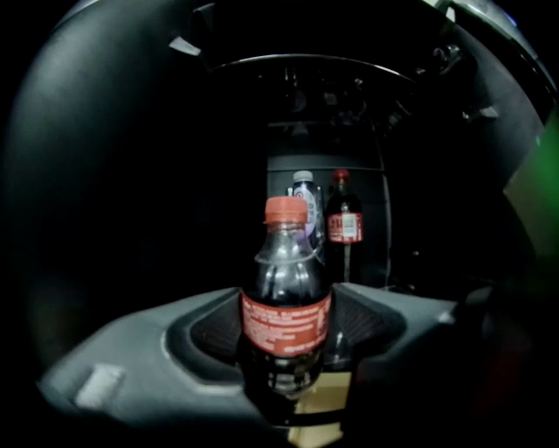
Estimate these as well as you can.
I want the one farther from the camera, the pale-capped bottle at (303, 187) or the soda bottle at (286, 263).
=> the pale-capped bottle
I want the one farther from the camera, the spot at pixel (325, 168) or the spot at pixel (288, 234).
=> the spot at pixel (325, 168)
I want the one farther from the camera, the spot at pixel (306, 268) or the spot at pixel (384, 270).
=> the spot at pixel (384, 270)
